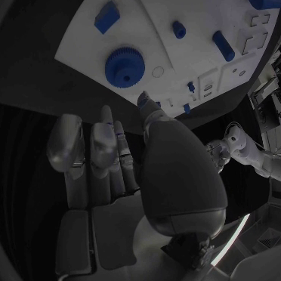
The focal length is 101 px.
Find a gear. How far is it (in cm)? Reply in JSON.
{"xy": [124, 67], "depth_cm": 12.0}
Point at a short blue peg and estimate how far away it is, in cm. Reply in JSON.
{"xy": [178, 28], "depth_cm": 8.1}
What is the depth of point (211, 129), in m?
0.99
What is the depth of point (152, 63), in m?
0.15
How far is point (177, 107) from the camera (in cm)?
32.8
